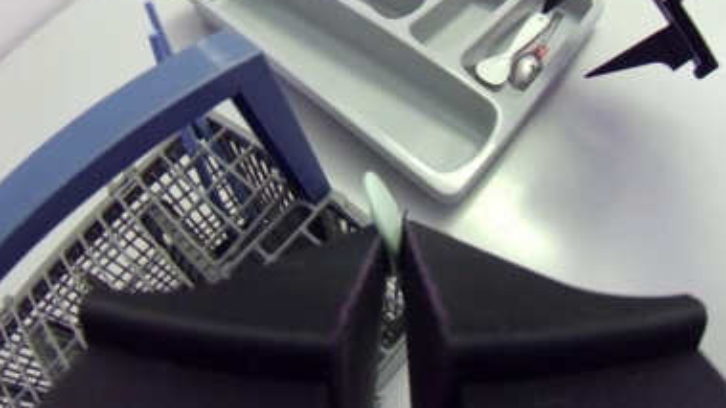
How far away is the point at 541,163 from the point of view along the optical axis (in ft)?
1.03

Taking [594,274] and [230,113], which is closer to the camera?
[594,274]

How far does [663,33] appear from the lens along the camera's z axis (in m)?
0.23

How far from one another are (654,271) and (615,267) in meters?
0.03

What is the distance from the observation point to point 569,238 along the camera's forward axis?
287mm

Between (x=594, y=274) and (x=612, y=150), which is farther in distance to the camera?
(x=612, y=150)

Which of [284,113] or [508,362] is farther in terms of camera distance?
[284,113]

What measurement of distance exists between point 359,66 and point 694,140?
321 millimetres

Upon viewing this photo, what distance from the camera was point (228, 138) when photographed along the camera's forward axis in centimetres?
19.6

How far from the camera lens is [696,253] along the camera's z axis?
26.7cm

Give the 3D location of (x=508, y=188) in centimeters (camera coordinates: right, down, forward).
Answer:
(10.7, -0.9, 30.8)

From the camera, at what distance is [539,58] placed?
13.94 inches

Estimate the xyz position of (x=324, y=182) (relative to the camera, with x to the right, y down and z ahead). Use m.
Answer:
(-0.016, -0.008, 0.176)

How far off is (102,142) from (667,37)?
319 millimetres

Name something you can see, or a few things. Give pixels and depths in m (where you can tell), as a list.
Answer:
- utensil (382, 211)
- blue handle (50, 177): 0.076 m

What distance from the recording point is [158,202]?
18.4 cm

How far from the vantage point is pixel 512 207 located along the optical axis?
0.30 metres

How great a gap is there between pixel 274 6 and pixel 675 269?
17.45 inches
